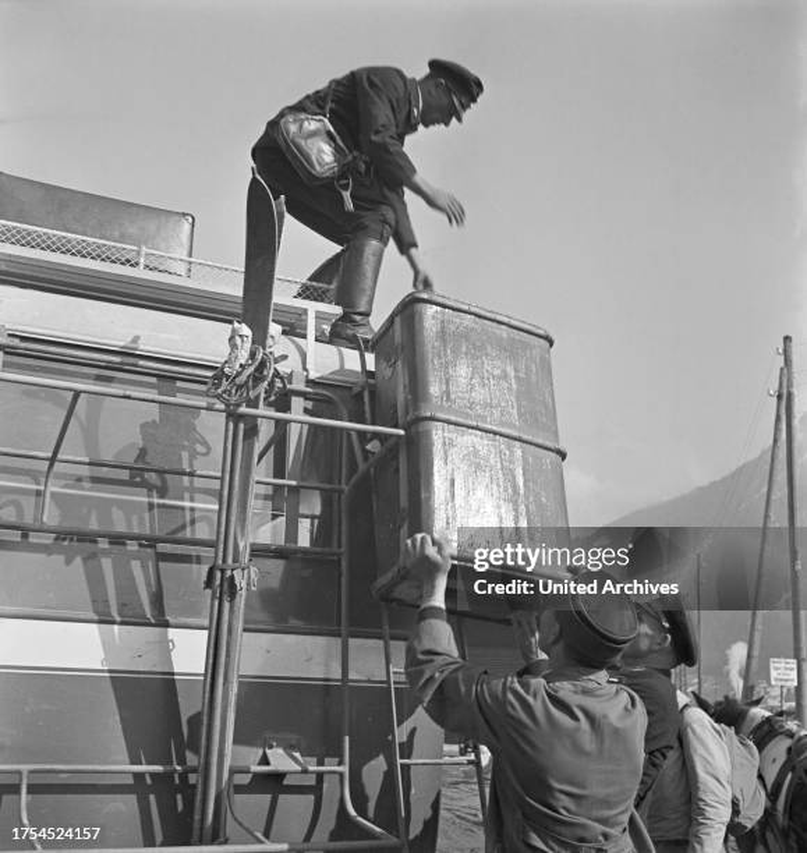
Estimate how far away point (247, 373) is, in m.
3.439
